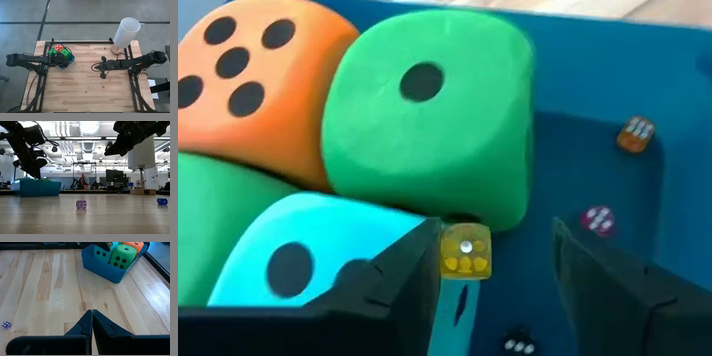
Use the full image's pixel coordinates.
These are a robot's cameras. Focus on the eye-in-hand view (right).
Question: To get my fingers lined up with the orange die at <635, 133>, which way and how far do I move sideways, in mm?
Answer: I'd say 77 millimeters right.

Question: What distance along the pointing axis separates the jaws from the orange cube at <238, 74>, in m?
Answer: 0.059 meters more.

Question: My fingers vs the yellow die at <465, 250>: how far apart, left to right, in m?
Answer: 0.010 meters left, more or less.

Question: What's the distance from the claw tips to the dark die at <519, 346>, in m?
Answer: Approximately 0.090 meters.

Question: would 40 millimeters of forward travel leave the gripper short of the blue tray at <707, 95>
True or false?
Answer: True.

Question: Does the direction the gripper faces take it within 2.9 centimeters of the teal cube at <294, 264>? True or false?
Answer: False.

